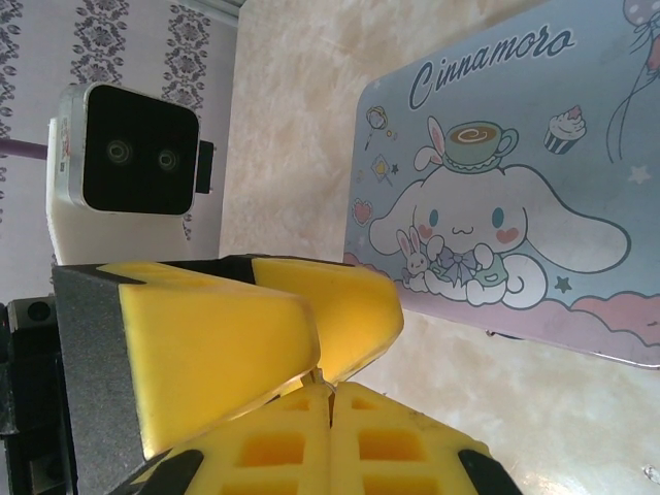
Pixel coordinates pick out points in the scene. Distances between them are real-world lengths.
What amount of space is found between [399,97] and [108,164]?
0.493 ft

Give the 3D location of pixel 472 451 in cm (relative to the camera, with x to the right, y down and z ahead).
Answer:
(2.2, 3.1, 6.3)

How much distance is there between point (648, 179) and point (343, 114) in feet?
1.023

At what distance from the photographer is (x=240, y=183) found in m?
0.628

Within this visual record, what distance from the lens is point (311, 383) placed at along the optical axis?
0.298 ft

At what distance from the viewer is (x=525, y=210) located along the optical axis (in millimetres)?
155

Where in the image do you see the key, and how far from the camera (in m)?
(321, 381), 0.092 m

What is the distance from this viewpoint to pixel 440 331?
279 mm

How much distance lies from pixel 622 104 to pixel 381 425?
12.9 cm

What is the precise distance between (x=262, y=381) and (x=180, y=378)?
0.053ft

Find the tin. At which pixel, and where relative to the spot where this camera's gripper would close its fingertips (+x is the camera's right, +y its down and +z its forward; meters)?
(536,124), offset (0.078, -0.084, 0.060)

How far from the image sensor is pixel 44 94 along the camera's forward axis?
0.600m

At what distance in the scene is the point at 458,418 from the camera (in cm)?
26.1

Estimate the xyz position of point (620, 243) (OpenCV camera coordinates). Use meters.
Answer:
(0.092, -0.003, 0.127)

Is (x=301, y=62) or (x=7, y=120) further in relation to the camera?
(x=7, y=120)

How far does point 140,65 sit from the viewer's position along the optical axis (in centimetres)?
67.1

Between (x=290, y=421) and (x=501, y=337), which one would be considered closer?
(x=290, y=421)

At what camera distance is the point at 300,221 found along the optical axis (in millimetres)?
457

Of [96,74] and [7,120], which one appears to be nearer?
[7,120]
